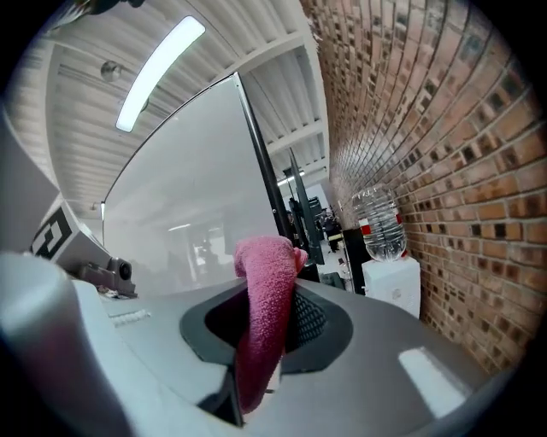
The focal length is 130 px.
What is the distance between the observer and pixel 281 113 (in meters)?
1.591

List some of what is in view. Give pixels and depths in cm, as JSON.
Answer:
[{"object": "cloth", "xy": [266, 308], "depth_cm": 7.2}]

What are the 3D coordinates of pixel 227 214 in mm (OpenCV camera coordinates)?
(-80, -1, 229)

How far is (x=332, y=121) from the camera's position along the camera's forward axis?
4.120 feet

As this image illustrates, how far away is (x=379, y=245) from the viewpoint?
1.901 feet

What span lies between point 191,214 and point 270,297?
25.2 cm

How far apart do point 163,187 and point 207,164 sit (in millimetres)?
163

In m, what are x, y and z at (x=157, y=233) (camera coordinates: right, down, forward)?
(-0.310, 0.050, 0.285)

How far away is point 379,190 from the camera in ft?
1.912

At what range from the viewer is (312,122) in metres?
1.874

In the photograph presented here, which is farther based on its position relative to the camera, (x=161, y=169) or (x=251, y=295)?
(x=161, y=169)

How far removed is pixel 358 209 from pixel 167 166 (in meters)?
0.881

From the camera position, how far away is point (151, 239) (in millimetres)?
294

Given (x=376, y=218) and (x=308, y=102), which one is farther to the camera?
(x=308, y=102)

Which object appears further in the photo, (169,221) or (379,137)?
(379,137)

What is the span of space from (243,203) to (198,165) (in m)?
0.150

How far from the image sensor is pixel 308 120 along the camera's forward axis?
182.7cm

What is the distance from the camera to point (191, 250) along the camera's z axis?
0.250 metres
